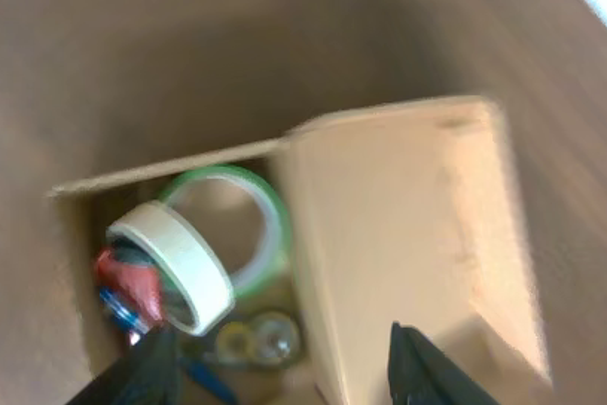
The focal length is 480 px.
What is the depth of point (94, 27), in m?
0.35
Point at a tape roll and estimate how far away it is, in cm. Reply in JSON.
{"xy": [152, 225], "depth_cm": 28.0}
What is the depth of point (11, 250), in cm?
33.7
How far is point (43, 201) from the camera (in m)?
0.34
